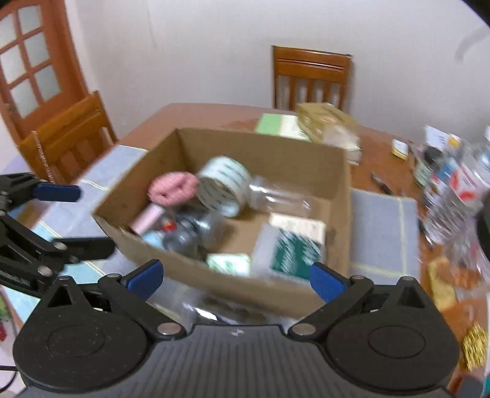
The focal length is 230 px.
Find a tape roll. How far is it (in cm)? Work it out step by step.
Position in the image: (225, 180)
Edges: (197, 173), (245, 195)
Size in pixels = √((245 − 197)² + (195 − 173)²) = 53 px
True size ≈ 7.4 cm
Distance from the camera = focal length × true size ÷ size in pixels = 230 × 7.4 ÷ 53 = 32.1 cm
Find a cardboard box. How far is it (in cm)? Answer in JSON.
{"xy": [315, 167], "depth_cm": 32.5}
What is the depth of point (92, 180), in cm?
46.8
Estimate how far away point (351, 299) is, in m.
0.070
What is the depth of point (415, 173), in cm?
37.9
